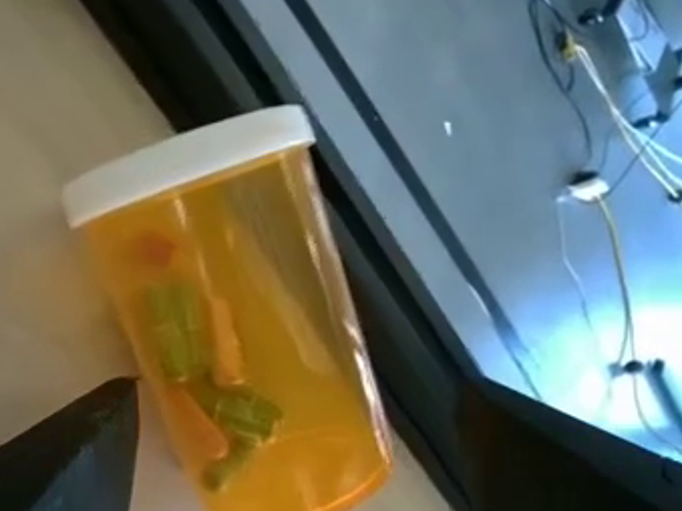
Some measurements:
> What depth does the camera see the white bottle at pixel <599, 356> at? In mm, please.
Not in this picture
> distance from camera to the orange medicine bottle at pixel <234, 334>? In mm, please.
110
